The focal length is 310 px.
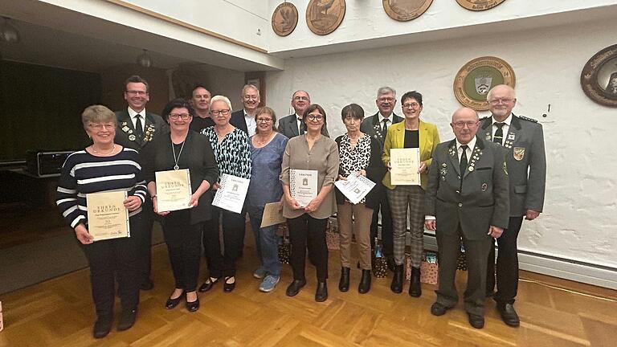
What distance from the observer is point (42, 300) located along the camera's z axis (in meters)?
2.44

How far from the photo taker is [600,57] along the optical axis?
2688 millimetres

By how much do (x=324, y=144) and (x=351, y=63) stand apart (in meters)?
2.00

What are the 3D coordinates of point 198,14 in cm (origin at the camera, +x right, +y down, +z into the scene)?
(-111, -161, 314)

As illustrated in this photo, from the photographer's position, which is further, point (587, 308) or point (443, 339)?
point (587, 308)

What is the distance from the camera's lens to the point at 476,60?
125 inches

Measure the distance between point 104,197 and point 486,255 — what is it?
246cm

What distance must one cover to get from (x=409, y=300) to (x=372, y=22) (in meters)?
2.72

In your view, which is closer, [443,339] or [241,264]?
[443,339]

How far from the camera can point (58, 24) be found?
2.63m

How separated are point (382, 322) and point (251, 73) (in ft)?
12.6

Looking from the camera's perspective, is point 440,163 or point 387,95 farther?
point 387,95

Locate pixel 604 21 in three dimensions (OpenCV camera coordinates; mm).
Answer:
(2528, -1300, 2660)

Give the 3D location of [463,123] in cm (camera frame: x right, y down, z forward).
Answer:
(97, -32, 196)

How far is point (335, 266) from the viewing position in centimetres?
311

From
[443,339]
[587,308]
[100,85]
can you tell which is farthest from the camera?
[100,85]

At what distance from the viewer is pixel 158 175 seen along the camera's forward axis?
2.01 meters

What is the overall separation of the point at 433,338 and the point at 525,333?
648 mm

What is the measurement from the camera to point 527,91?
3.01 m

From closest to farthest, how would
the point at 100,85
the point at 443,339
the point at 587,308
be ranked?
the point at 443,339 → the point at 587,308 → the point at 100,85

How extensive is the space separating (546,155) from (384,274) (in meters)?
1.96

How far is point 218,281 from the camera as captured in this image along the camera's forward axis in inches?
107

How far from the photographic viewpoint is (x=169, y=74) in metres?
5.46
